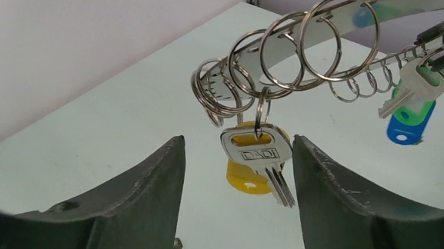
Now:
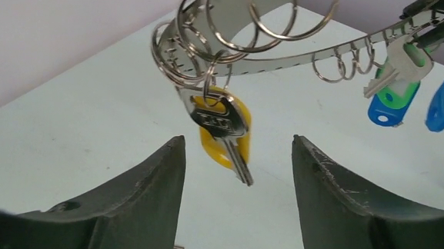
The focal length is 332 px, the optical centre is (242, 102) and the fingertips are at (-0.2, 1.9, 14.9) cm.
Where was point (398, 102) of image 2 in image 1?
[414, 119]
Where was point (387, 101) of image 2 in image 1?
[403, 119]
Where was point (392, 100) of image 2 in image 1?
[408, 117]
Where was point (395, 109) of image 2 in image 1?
[412, 126]
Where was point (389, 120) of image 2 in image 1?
[408, 138]
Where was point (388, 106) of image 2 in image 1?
[404, 123]
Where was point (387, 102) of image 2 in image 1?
[403, 120]
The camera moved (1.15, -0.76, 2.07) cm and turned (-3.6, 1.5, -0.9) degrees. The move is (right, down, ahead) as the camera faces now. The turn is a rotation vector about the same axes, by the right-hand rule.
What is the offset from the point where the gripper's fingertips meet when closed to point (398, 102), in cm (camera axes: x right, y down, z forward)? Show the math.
Match in image 1: (414, 119)
Lens distortion: small
With the camera's turn undone = (414, 119) rotated by (3.6, -1.5, 0.9) degrees = (403, 101)
Shift in x = 403 - 398 = 5 px, too small to triangulate
Depth by eye ≈ 21.4 cm
Right of the camera = (x - centre x) · depth / focal length = (398 - 242) · 21.4 / 332 = 10.1 cm
Down from the camera = (y - centre y) · depth / focal length = (102 - 102) · 21.4 / 332 = 0.0 cm
Offset = (right, down, depth) - fingertips = (10.1, 0.0, 21.4) - (-0.2, 1.9, 14.9) = (10.3, -1.9, 6.5) cm
Between the fingers? no
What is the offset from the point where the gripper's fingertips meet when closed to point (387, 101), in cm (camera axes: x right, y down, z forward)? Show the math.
Match in image 1: (403, 119)
Lens distortion: small
With the camera's turn undone = (403, 119) rotated by (3.6, -1.5, 0.9) degrees = (392, 100)
Shift in x = 392 - 387 = 5 px, too small to triangulate
Depth by eye ≈ 21.7 cm
Right of the camera = (x - centre x) · depth / focal length = (387 - 242) · 21.7 / 332 = 9.5 cm
Down from the camera = (y - centre y) · depth / focal length = (101 - 102) · 21.7 / 332 = -0.1 cm
Offset = (right, down, depth) - fingertips = (9.5, -0.1, 21.7) - (-0.2, 1.9, 14.9) = (9.7, -2.0, 6.8) cm
Between the fingers? no
